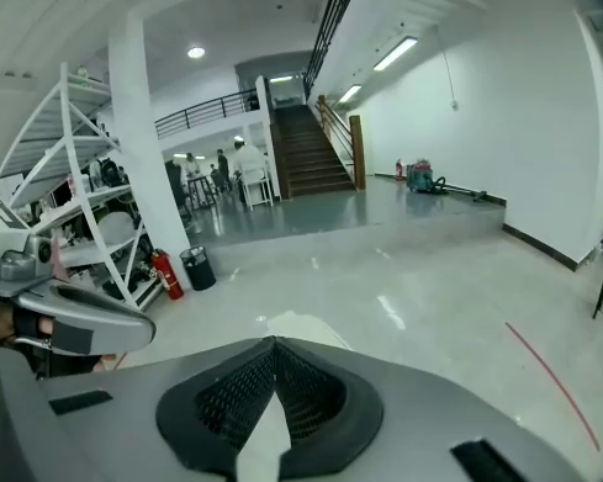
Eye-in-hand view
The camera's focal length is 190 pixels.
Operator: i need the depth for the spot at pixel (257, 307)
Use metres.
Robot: 1.18
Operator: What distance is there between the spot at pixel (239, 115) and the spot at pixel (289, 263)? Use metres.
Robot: 6.29
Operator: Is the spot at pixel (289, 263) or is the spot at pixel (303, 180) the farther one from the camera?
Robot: spot at pixel (303, 180)
